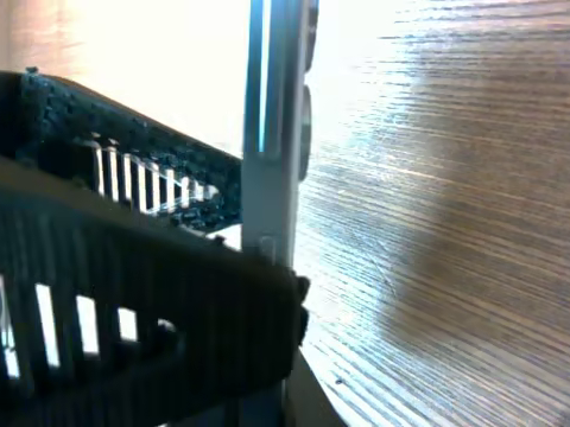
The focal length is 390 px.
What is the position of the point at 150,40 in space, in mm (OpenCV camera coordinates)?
(-93, -119, 258)

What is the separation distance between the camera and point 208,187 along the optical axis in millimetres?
117

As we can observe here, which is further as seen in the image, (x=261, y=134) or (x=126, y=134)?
(x=126, y=134)

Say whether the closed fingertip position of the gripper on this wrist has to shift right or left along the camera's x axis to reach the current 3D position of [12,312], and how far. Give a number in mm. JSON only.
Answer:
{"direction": "left", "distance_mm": 25}

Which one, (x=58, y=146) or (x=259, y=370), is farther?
(x=58, y=146)

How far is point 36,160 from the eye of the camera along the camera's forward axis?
0.113m

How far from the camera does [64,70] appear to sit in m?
0.384

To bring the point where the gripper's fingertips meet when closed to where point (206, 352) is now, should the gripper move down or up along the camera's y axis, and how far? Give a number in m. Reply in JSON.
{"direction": "up", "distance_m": 0.018}

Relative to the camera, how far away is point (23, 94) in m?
0.108

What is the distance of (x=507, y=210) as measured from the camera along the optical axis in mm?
118

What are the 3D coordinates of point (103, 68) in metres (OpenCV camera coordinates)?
(-0.153, -0.123, 0.313)

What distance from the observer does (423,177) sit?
0.442ft

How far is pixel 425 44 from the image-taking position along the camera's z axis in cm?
13.1

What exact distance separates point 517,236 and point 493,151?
26 millimetres

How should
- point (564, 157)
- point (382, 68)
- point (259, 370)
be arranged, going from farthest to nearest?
point (382, 68)
point (564, 157)
point (259, 370)

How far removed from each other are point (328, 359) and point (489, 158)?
103 millimetres

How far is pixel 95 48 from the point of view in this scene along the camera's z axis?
32.5 centimetres

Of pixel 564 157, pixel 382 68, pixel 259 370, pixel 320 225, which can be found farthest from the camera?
pixel 320 225

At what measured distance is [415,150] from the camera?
0.136 meters

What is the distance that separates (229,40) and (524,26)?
0.136 m

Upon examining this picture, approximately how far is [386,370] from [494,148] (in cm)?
8.8

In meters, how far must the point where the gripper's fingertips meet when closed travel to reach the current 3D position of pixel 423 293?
0.070

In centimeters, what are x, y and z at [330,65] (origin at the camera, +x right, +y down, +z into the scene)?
(1.8, -6.0, 15.8)

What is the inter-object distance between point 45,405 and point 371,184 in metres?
0.125

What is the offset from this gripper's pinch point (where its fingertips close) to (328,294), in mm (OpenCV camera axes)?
(25, 0, 71)

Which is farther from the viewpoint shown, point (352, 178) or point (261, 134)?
point (352, 178)
